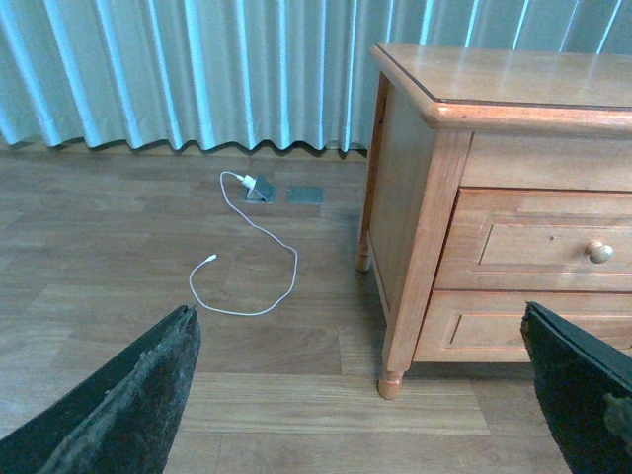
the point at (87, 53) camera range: 53.6 inches
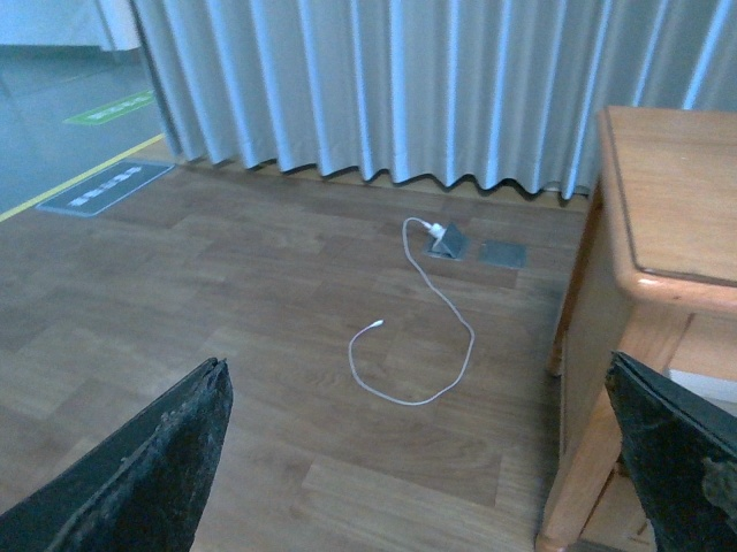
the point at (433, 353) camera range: 38.9 inches
